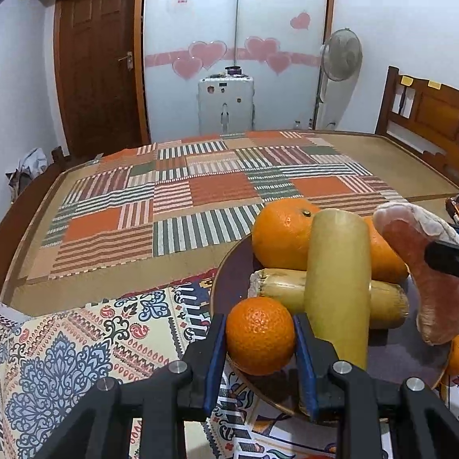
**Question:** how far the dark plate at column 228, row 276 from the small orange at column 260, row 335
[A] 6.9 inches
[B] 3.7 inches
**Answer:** [B] 3.7 inches

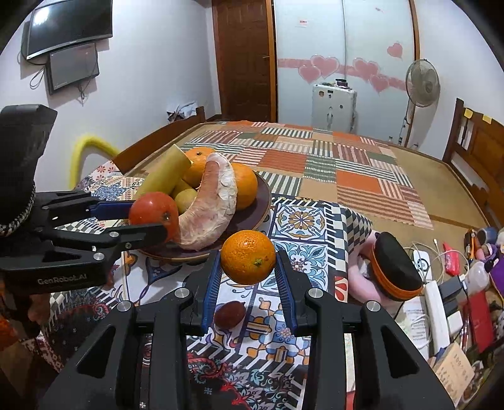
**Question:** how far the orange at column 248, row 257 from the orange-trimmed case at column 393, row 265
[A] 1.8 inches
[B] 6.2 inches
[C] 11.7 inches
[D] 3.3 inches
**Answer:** [C] 11.7 inches

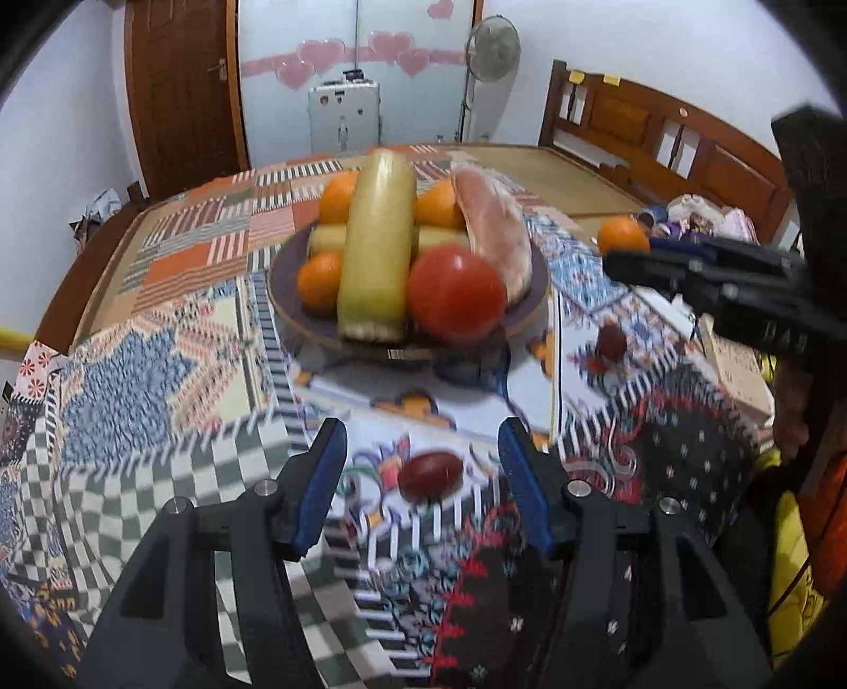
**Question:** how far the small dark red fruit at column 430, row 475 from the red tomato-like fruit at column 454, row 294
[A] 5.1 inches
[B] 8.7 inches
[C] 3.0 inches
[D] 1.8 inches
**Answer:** [C] 3.0 inches

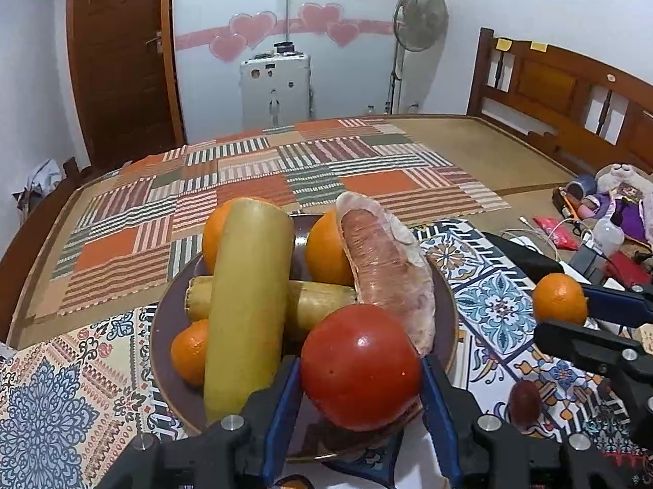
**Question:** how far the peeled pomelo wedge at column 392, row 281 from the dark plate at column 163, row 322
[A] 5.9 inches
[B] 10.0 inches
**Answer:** [A] 5.9 inches

